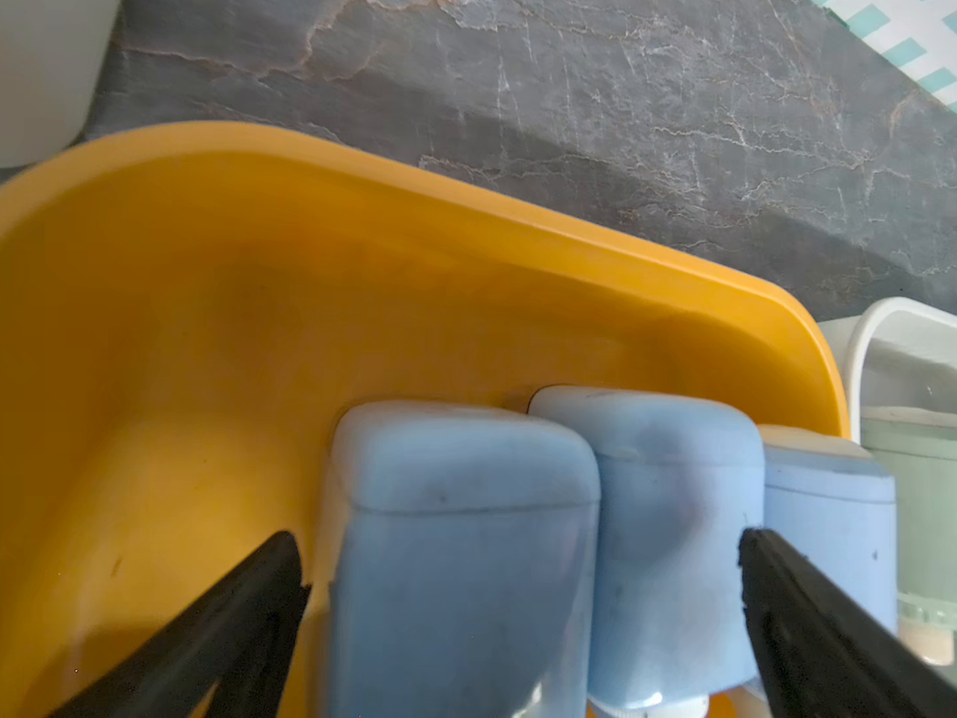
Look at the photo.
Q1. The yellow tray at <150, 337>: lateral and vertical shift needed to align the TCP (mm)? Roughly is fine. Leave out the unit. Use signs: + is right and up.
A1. (-102, +25)

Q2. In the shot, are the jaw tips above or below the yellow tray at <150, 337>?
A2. below

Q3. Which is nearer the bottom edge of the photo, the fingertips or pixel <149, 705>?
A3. pixel <149, 705>

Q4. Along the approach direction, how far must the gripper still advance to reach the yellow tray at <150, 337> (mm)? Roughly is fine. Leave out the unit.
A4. 46

